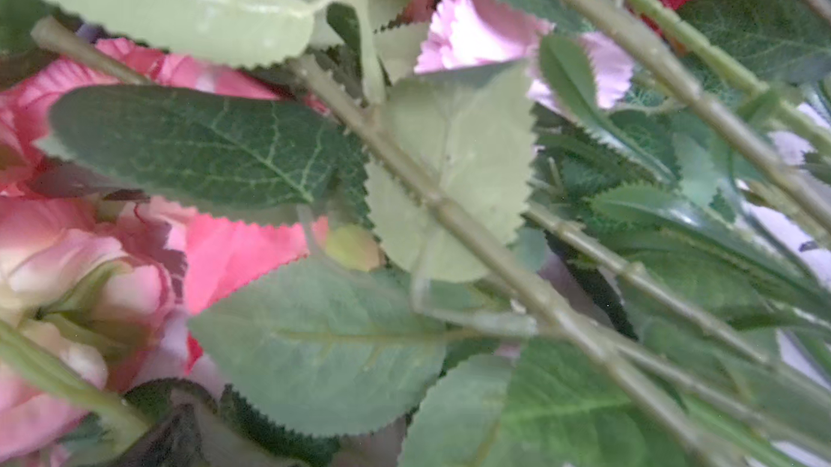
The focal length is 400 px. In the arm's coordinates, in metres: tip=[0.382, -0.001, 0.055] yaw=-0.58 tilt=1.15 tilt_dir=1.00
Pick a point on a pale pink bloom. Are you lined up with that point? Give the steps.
Pale pink bloom: at (479, 32)
Where the gripper would land if it went straight down: (397, 425)
Offset right in the image: about 0.019 m
Offset up in the image: about 0.062 m
Image right, in the arm's axes = (cos(yaw), sin(yaw)) = (cos(-0.58), sin(-0.58)) = (0.836, -0.548)
Image up, in the arm's axes = (-sin(yaw), cos(yaw)) = (0.548, 0.836)
Move = offset right * image right + offset up * image up = 0.019 * (0.836, -0.548) + 0.062 * (0.548, 0.836) = (0.050, 0.041) m
Target = tip + move = (0.382, -0.001) + (0.050, 0.041) = (0.432, 0.040) m
Length of the move = sqrt(0.050^2 + 0.041^2) = 0.065 m
Lined up (within 0.02 m)? 0.065 >= 0.02, so no
